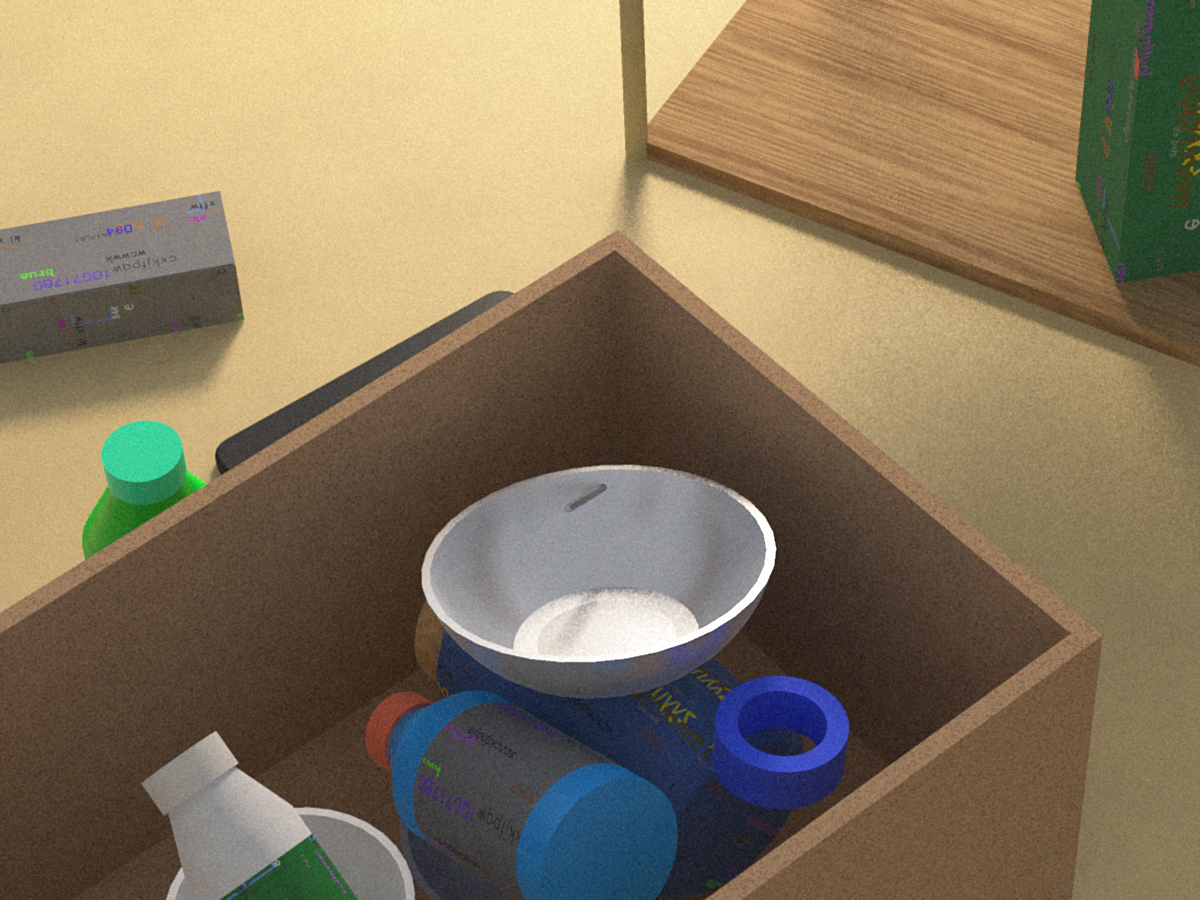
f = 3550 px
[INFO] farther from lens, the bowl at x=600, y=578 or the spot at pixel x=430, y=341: the spot at pixel x=430, y=341
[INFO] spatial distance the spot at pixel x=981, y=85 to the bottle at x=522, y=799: 0.5 metres
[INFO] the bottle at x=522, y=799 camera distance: 1.2 metres
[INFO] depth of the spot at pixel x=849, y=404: 1.5 metres
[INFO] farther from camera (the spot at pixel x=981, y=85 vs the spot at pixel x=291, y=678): the spot at pixel x=981, y=85
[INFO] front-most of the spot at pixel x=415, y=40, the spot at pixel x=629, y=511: the spot at pixel x=629, y=511
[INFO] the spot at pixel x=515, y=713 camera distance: 1.3 metres
